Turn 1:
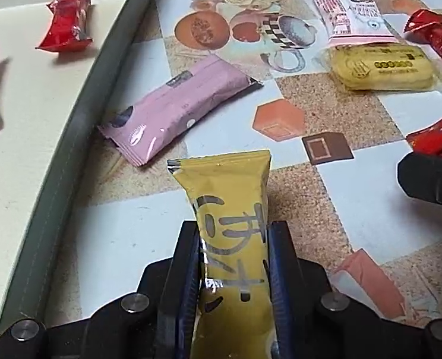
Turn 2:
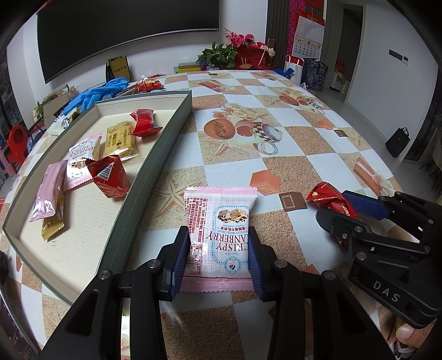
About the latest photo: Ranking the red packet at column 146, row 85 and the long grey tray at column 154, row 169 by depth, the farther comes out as the red packet.
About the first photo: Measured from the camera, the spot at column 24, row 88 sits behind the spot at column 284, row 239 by eleven centimetres.
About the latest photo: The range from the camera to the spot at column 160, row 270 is seven centimetres.
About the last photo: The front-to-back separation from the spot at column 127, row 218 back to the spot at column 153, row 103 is fourteen centimetres.
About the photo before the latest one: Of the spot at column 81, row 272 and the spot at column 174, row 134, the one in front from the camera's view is the spot at column 81, row 272.
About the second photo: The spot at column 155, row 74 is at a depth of one hundred twenty-one centimetres.
